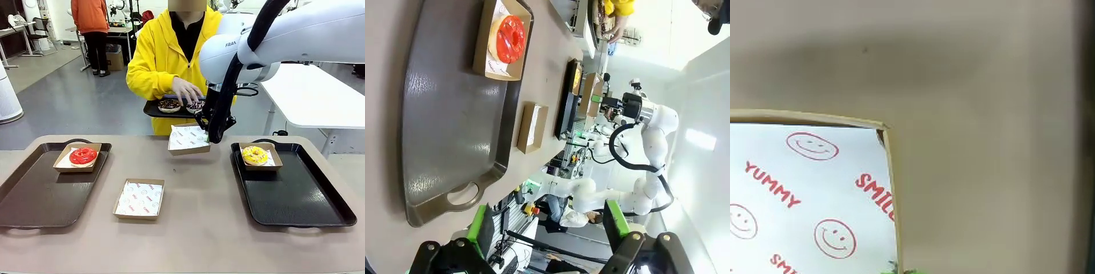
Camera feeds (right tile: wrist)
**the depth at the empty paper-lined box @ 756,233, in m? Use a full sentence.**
From the lens, the empty paper-lined box @ 756,233 is about 0.146 m away.

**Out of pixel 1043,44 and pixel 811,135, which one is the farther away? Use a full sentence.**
Comparing pixel 811,135 and pixel 1043,44, the more distant object is pixel 1043,44.

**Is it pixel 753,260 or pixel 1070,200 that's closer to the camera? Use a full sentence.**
Comparing pixel 753,260 with pixel 1070,200, the nearer to the camera is pixel 753,260.

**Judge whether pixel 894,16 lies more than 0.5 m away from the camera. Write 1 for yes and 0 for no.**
0

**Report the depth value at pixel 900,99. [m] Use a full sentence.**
Looking through the camera, pixel 900,99 is about 0.288 m away.

